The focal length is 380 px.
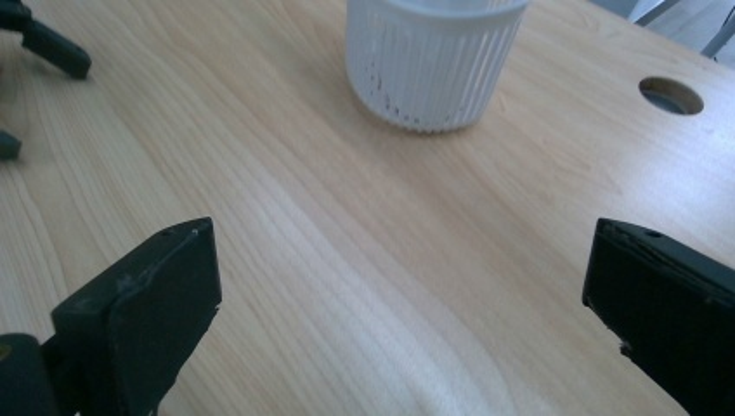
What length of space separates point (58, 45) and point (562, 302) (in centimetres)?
36.6

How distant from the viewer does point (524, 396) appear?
0.174 metres

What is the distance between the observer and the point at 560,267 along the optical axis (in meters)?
0.214

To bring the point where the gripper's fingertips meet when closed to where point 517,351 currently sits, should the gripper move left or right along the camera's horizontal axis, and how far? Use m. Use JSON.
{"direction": "right", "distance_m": 0.066}

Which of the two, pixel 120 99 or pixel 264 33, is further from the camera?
pixel 264 33

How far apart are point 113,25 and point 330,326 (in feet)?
1.079

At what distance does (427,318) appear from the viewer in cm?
19.3

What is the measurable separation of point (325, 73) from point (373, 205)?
0.132 m

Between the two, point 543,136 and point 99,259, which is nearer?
point 99,259

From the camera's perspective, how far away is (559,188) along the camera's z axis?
0.246 m

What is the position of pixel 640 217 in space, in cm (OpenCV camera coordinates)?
(17.3, 0.6, 23.7)

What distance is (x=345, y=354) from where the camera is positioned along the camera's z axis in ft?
0.594

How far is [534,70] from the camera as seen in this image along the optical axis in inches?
12.54

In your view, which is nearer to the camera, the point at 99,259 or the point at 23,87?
the point at 99,259

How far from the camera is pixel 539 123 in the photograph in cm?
28.1

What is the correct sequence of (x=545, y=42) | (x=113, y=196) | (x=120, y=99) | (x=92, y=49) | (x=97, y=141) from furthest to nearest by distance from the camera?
(x=545, y=42) > (x=92, y=49) > (x=120, y=99) > (x=97, y=141) > (x=113, y=196)

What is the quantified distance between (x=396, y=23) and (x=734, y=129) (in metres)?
0.280

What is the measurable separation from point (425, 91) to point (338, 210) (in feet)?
0.308

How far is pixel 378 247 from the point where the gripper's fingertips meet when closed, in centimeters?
10.4

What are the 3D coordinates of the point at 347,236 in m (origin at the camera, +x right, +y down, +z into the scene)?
(-0.011, 0.017, 0.218)

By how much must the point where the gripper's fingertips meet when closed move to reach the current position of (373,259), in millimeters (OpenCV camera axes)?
(-5, 22, 98)

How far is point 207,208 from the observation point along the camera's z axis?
0.733ft

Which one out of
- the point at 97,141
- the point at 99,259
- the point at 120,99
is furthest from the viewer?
the point at 120,99

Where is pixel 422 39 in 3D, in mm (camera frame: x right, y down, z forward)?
(32, -97, 216)

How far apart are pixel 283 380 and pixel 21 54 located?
1.092ft

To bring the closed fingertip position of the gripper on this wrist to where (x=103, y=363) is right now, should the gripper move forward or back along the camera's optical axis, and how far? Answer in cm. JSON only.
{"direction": "back", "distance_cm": 5.7}

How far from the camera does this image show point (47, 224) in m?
0.213
